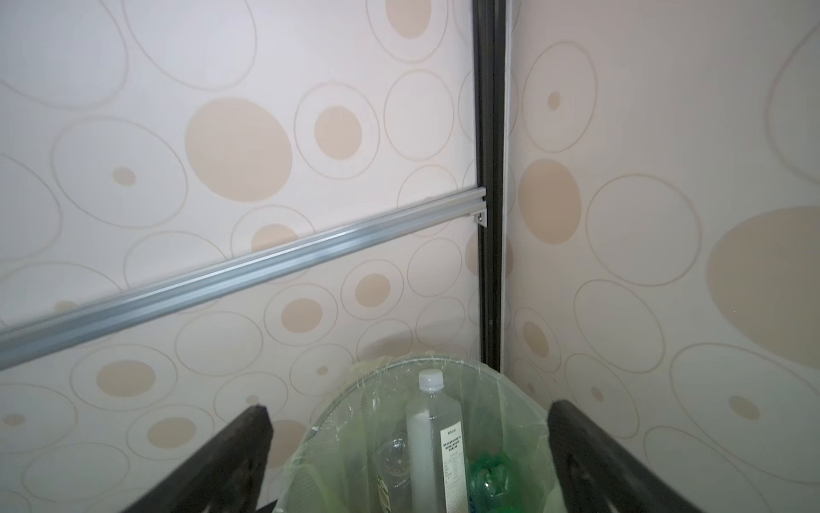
In a horizontally flipped copy of this image, which side of the metal rail at (248, 266) would the green bottle at (487, 479) be on, right or left? Left
Which way should the gripper drift, left or right, to bump into the metal rail at (248, 266)? Left
Discarding the one that sits lower in the picture, which of the green bottle at (487, 479) or the metal rail at (248, 266) is kept? The metal rail
Reading the picture as a north-up map, is the metal rail at (248, 266) further south than the green bottle at (487, 479)? No
